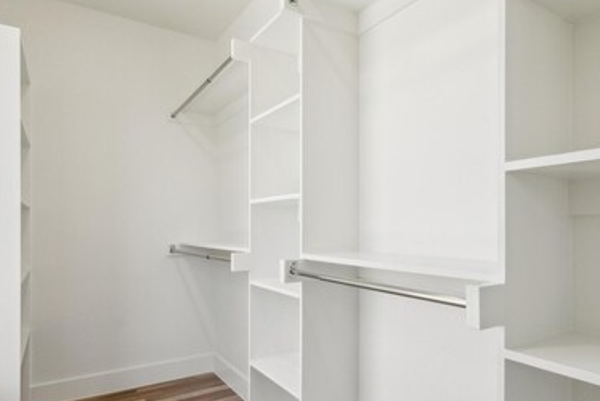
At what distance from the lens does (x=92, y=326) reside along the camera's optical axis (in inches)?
127

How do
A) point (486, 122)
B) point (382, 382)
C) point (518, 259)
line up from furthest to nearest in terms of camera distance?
1. point (382, 382)
2. point (486, 122)
3. point (518, 259)

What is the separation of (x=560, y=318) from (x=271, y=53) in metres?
1.83

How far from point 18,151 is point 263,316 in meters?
1.42

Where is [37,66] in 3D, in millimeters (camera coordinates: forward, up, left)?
(3181, 864, 1678)

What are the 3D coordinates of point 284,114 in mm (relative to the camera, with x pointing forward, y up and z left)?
(2066, 395, 54)

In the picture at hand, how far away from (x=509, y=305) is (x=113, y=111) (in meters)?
3.18

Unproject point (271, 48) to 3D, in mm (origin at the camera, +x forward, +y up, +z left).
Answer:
(2230, 748, 119)

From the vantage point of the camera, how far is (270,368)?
209 cm

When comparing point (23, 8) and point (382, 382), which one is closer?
point (382, 382)

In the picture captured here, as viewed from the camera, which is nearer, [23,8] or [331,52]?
[331,52]

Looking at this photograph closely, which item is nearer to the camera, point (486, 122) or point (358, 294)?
point (486, 122)

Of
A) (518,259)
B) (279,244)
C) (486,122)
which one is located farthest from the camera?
(279,244)

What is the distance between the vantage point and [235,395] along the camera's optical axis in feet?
9.99

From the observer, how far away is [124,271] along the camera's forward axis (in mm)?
3343

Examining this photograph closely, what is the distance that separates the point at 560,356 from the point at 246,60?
6.14 feet

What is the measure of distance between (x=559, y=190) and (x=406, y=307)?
0.80 metres

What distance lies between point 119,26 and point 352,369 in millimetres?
2943

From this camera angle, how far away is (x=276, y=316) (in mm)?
2283

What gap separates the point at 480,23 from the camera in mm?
1334

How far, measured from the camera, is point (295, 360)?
217 centimetres

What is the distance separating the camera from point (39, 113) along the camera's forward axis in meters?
3.18

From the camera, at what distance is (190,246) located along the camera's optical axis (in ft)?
10.7
